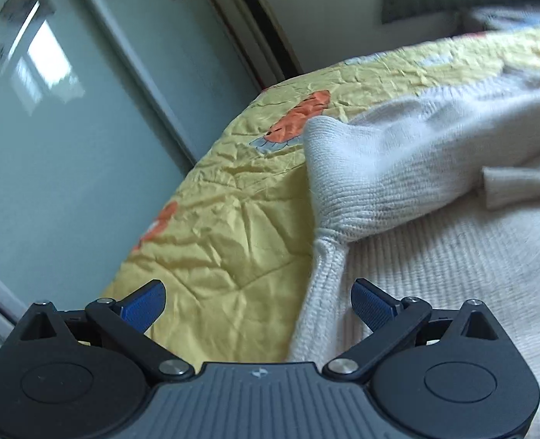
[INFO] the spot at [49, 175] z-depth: 20.4 in
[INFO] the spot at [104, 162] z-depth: 26.1 in
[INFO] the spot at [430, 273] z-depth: 5.7 in
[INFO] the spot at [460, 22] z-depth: 33.8 in
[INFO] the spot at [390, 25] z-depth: 42.7 in
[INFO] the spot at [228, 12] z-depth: 48.1 in
